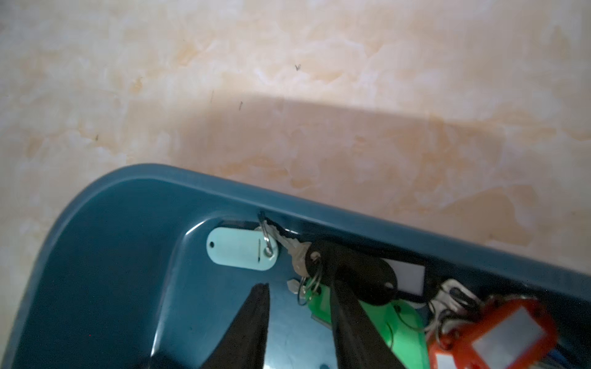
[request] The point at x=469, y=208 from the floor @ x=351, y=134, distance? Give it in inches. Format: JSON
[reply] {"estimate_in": 3.0}
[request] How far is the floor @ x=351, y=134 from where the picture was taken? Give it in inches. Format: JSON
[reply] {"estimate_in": 5.2}
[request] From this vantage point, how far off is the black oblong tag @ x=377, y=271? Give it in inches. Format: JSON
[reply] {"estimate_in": 4.2}
